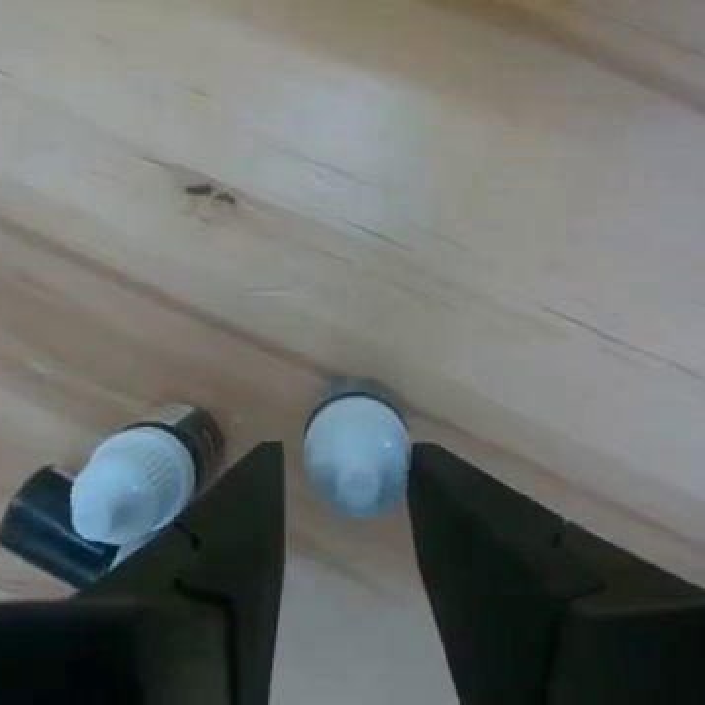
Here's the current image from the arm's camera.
Right now, the pale cap at (x=355, y=423) is 0.3 in from the gripper tips.
